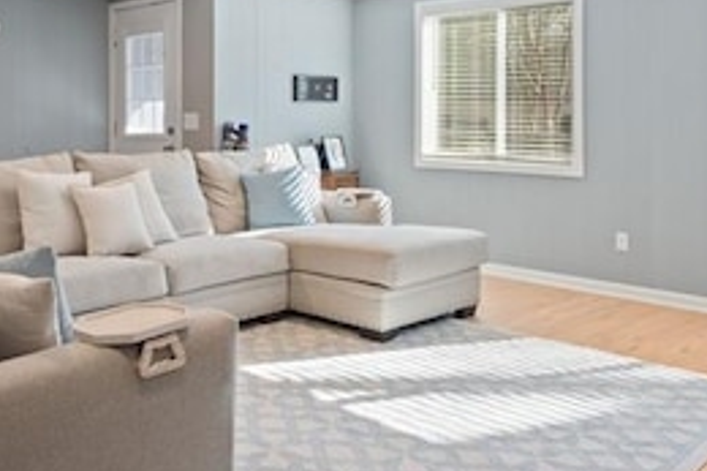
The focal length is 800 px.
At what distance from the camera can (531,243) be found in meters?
6.20

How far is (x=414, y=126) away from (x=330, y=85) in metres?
0.77

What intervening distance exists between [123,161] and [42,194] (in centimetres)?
62

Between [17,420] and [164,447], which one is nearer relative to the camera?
[17,420]

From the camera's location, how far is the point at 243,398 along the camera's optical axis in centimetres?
341

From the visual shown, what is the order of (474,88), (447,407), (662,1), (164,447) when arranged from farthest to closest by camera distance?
(474,88) > (662,1) > (447,407) > (164,447)

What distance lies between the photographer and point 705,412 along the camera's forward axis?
3.63m

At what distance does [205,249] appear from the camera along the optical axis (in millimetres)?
4189

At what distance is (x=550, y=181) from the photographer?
605cm

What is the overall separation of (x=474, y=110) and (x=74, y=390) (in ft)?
16.7

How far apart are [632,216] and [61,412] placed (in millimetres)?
4686

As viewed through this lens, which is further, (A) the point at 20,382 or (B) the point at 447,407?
(B) the point at 447,407

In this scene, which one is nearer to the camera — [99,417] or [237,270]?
[99,417]

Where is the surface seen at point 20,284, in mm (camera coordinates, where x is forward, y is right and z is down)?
(1856, -799, 121)

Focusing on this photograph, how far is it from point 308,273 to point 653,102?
2.60 m

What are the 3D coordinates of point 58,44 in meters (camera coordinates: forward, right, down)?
(6.05, -2.38, -1.52)

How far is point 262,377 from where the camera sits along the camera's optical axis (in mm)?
3687

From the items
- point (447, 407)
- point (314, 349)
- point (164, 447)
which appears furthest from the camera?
point (314, 349)

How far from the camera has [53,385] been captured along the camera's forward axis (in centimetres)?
174

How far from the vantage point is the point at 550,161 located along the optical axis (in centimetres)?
609

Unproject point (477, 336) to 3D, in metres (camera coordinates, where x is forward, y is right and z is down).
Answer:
(4.57, 0.61, 0.50)

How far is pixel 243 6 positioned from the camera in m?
5.88

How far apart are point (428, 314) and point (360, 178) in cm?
261
